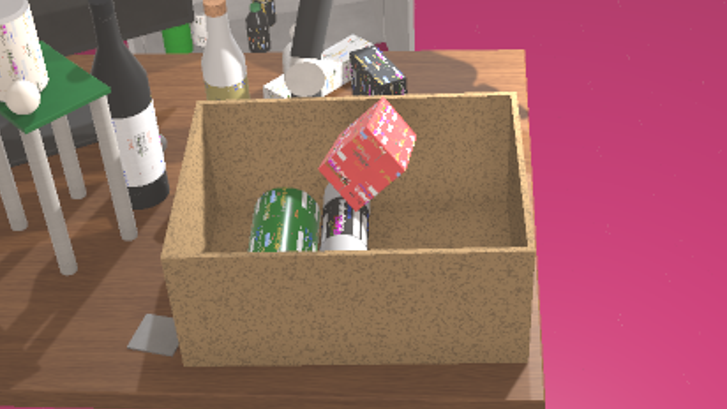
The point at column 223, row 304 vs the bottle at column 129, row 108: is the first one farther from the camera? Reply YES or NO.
NO

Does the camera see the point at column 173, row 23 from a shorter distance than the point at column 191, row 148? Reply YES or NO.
NO

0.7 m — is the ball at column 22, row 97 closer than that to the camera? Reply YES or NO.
NO

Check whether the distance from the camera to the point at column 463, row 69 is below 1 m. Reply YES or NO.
NO

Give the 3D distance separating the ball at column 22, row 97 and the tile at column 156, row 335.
0.32 m

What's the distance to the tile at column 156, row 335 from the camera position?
1.43 m

